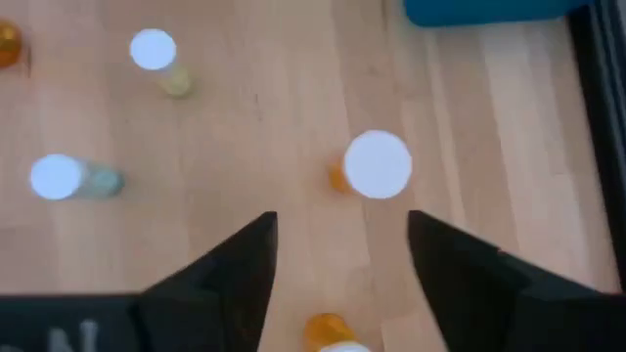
Operator: Answer false or true: the white cap at pixel x=377, y=159 is to the left of the bottle cap at pixel x=57, y=171.
Robot: false
Operator: Putting the white cap at pixel x=377, y=159 and the bottle cap at pixel x=57, y=171 in a lunchbox without changing their sideways order in the image, on which side does the white cap at pixel x=377, y=159 end up: left or right?
Robot: right
